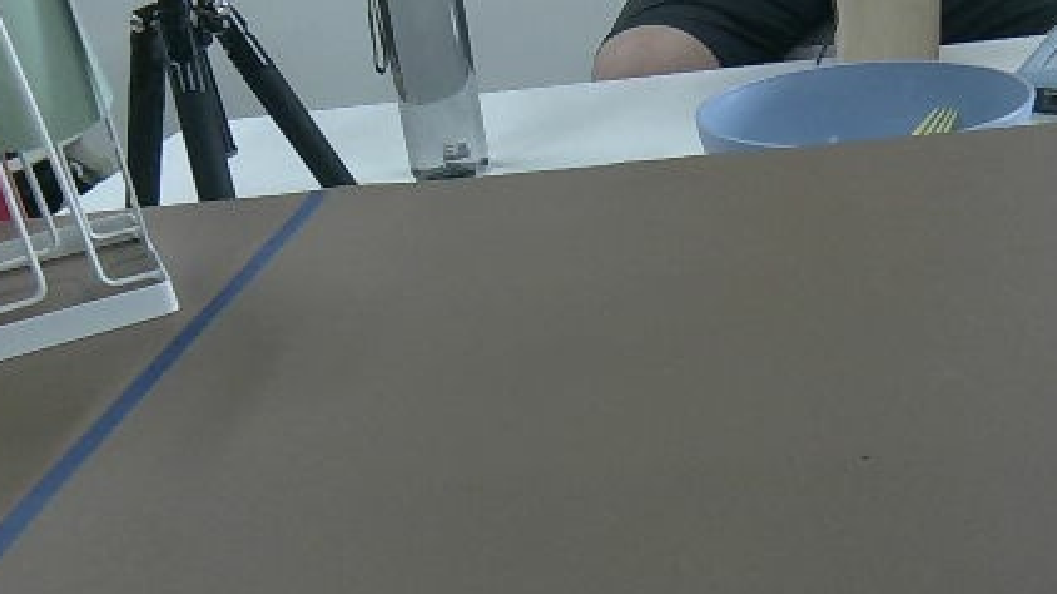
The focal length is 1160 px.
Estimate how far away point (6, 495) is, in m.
0.381
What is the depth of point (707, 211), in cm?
54.1
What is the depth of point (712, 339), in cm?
42.0
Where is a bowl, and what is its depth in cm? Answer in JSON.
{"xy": [835, 104], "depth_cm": 77.6}
